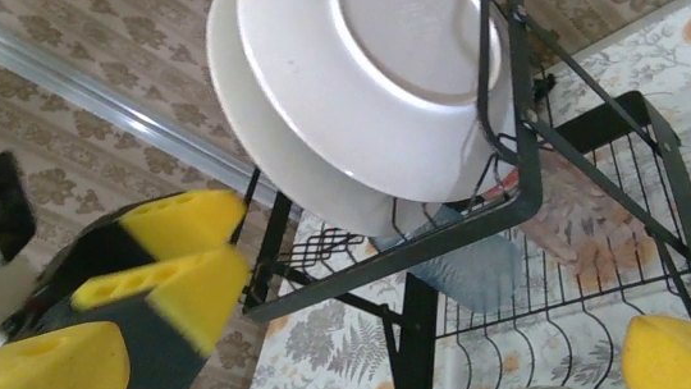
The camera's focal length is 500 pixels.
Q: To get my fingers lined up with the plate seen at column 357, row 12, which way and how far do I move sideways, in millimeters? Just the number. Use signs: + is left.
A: +5
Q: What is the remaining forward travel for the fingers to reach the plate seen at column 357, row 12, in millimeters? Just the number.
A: 199
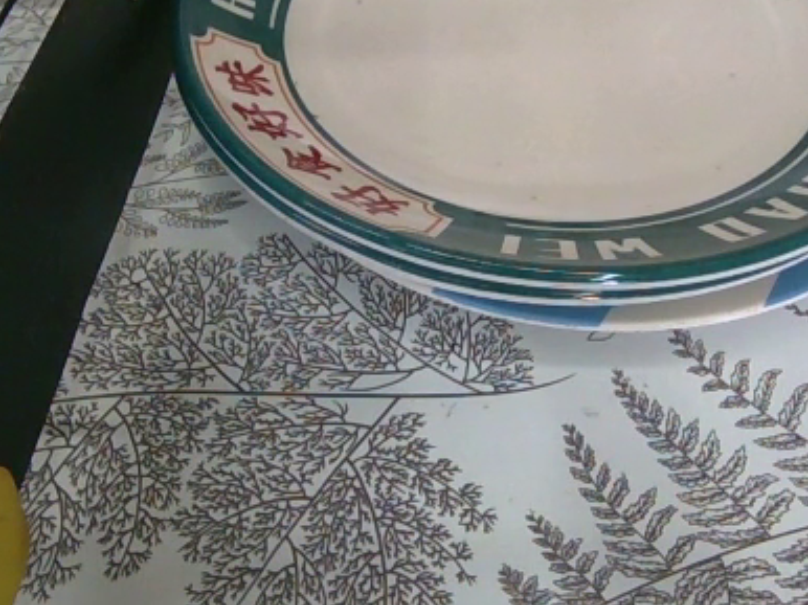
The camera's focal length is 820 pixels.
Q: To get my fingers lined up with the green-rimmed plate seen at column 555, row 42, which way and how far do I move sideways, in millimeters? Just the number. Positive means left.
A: -38
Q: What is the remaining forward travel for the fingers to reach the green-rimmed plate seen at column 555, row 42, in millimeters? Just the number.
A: 155
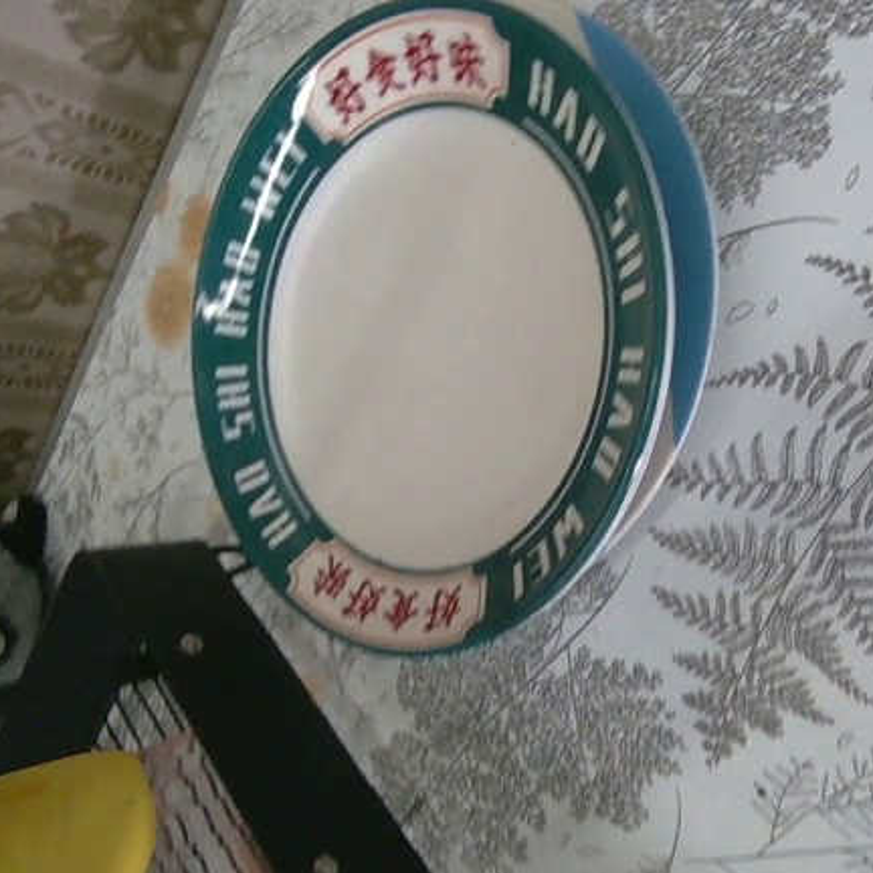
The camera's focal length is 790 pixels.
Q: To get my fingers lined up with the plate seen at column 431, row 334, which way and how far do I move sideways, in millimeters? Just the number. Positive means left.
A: +34
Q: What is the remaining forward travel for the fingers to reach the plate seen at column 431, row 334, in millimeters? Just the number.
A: 191
